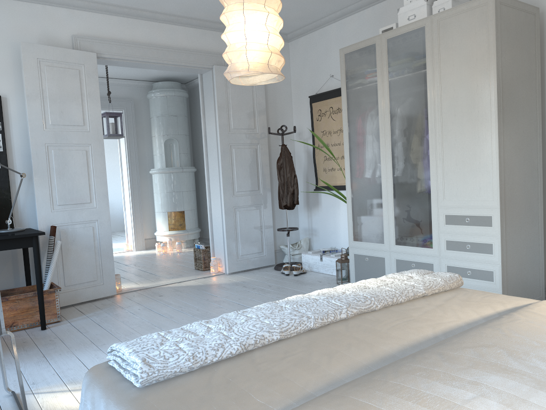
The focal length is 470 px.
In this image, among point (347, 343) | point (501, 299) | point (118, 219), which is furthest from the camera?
point (118, 219)

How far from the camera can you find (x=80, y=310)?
165 inches

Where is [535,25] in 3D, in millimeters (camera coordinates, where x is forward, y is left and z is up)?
(3402, -1886, 1350)

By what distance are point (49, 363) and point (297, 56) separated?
4.40 metres

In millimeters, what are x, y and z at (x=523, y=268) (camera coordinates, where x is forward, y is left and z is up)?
(3383, -1791, -394)

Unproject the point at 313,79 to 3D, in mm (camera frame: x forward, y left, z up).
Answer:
(5618, -485, 1589)

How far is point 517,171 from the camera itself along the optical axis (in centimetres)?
330

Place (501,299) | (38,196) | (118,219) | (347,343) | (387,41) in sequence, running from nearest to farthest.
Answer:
(347,343)
(501,299)
(38,196)
(387,41)
(118,219)

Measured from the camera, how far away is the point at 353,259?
14.2 feet

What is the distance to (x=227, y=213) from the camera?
536 centimetres

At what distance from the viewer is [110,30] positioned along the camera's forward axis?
4626 mm

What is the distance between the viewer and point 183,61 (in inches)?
199

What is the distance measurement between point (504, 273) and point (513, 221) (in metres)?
0.37

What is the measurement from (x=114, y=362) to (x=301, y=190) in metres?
4.73

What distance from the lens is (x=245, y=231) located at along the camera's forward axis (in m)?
5.51

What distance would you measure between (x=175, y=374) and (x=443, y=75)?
2990mm

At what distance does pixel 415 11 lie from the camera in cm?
371

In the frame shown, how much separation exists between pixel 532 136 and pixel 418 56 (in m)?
2.88

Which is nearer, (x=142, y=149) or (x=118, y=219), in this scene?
(x=142, y=149)

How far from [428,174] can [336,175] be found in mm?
1524

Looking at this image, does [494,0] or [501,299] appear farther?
[494,0]

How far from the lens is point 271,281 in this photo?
193 inches

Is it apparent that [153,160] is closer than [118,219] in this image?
Yes
